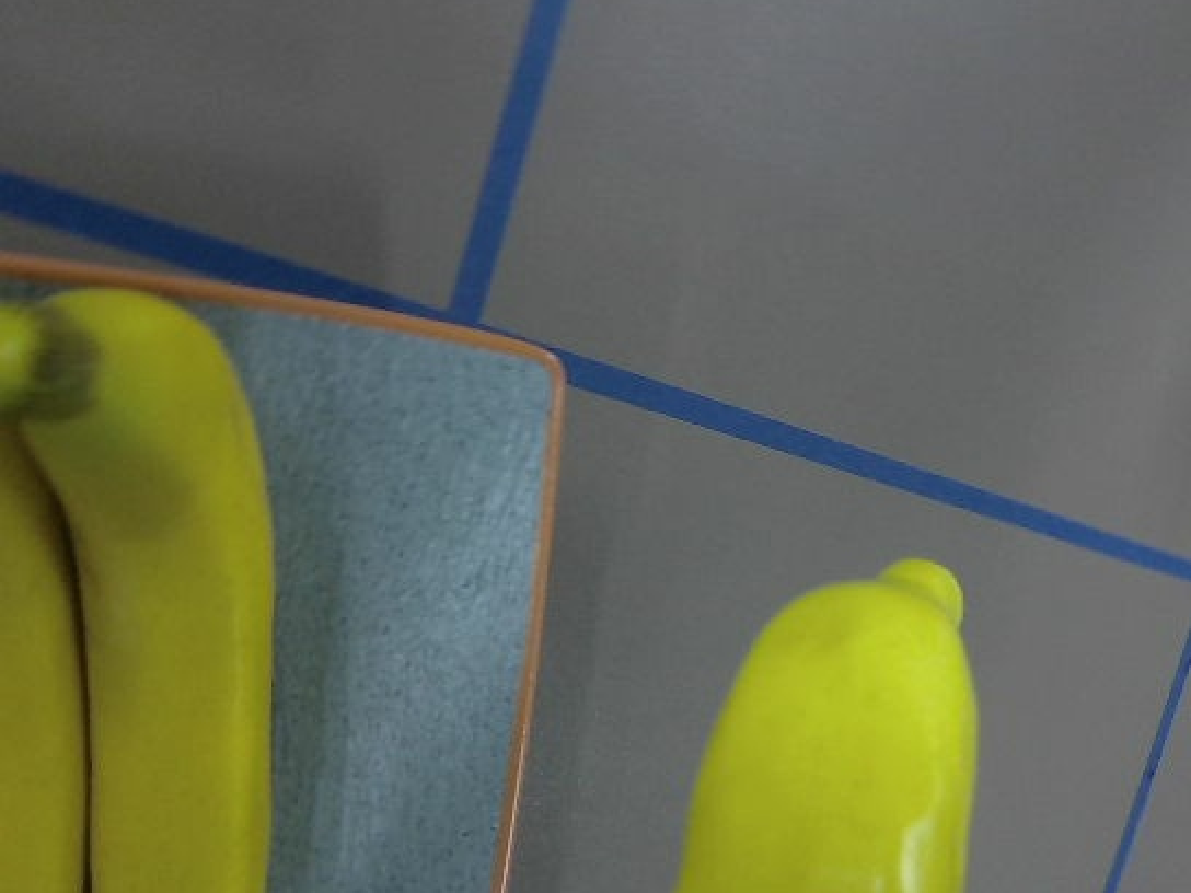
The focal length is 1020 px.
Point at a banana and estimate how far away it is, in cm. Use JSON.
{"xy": [824, 854], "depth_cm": 11.3}
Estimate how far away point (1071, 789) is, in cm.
48.7
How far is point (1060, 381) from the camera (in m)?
0.43
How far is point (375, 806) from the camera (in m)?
0.26
